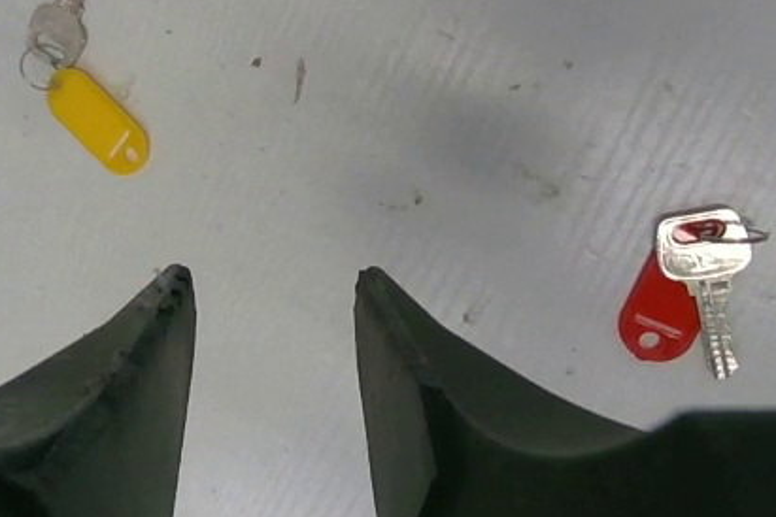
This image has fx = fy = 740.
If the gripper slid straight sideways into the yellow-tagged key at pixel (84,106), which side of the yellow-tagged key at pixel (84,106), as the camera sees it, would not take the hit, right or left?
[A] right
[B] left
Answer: B
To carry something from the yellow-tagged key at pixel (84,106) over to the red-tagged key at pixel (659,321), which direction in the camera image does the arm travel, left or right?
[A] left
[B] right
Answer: B
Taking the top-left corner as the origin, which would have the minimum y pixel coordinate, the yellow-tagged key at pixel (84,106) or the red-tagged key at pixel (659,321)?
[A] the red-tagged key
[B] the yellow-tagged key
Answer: B
